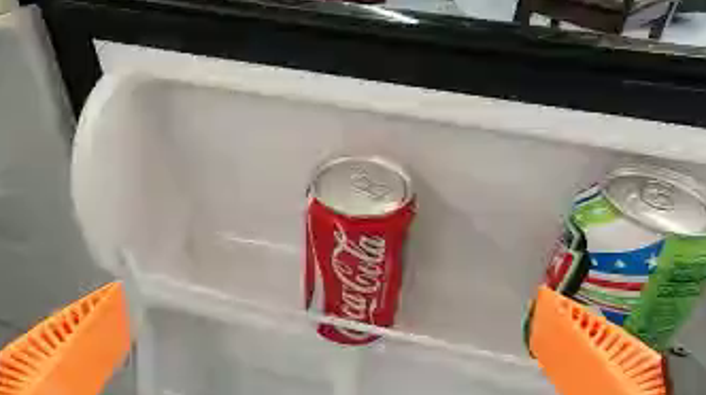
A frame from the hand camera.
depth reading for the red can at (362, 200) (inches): 10.0
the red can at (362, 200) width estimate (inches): 1.9
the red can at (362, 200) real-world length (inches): 3.5
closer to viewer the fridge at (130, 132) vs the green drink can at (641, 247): green drink can
